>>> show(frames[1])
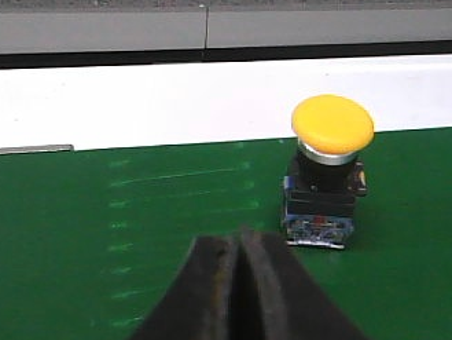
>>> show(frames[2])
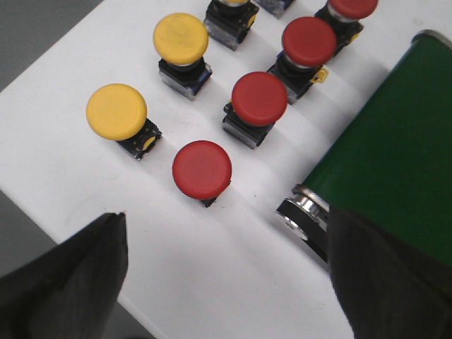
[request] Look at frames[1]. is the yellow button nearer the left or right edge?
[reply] right
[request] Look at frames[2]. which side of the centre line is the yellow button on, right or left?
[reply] left
